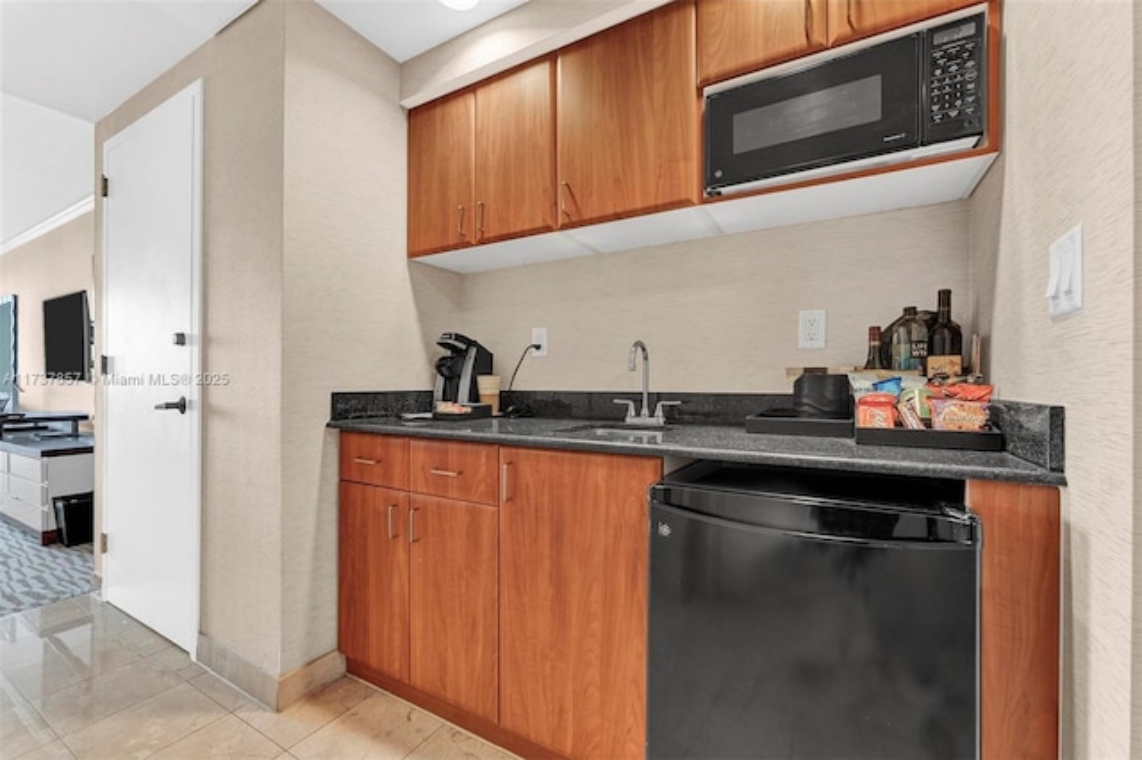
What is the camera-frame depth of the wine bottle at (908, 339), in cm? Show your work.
Opposite edges: (913, 306), (906, 370)
Actual size across the view ≈ 18.3 cm
Size in pixels = sqrt((913 - 906)^2 + (370 - 306)^2) = 64 px
Focal length ≈ 510 px
Distance = focal length * actual size / size in pixels = 510 * 18.3 / 64 = 145.8 cm
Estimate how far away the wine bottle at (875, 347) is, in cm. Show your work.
Opposite edges: (872, 325), (873, 369)
Actual size across the view ≈ 12.8 cm
Size in pixels = sqrt((873 - 872)^2 + (369 - 325)^2) = 44 px
Distance = focal length * actual size / size in pixels = 510 * 12.8 / 44 = 148.4 cm
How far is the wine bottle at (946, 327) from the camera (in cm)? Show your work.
Opposite edges: (946, 288), (942, 374)
Actual size across the view ≈ 23.4 cm
Size in pixels = sqrt((946 - 942)^2 + (374 - 288)^2) = 86 px
Distance = focal length * actual size / size in pixels = 510 * 23.4 / 86 = 138.8 cm
